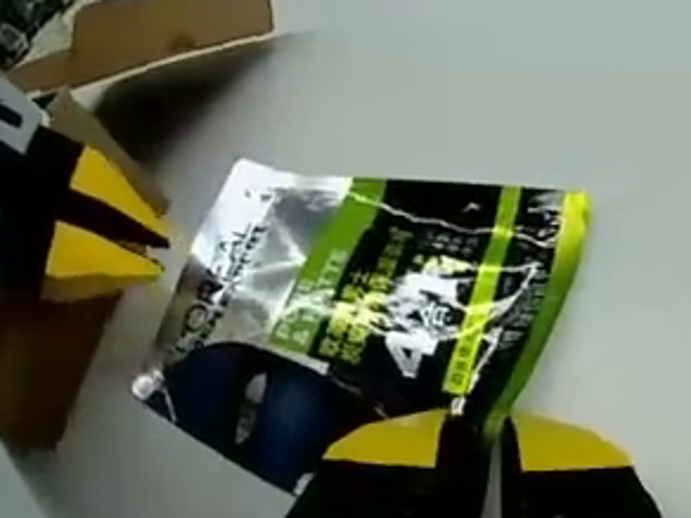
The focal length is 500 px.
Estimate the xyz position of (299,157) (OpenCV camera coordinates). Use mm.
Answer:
(-23, -48, 236)

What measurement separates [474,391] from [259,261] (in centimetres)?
10.6

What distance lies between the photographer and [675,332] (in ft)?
0.370

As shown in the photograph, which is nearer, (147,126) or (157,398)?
(157,398)

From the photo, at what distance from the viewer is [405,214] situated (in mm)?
180

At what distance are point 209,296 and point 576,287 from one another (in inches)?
5.74

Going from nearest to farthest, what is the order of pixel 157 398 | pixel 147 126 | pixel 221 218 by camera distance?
pixel 157 398 < pixel 221 218 < pixel 147 126

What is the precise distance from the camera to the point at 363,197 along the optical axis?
19.5 cm

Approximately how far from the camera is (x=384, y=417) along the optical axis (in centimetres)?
14.4

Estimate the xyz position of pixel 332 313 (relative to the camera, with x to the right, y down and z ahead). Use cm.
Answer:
(-0.5, 1.9, 17.3)

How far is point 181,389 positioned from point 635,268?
17.1cm

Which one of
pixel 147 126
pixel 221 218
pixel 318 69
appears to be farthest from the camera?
pixel 147 126

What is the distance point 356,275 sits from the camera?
0.576 feet

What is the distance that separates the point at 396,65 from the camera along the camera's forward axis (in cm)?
24.2

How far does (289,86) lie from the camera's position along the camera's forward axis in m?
0.281

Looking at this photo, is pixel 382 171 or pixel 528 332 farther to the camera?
pixel 382 171

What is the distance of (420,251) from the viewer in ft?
0.554

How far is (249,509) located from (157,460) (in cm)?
5.2

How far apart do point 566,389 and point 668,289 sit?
41 mm

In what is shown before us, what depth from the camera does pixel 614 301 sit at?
0.127 meters

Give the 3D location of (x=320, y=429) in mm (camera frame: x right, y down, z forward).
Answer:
(-10, 54, 153)

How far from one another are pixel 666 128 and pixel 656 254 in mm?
53

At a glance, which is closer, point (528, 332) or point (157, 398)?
point (528, 332)
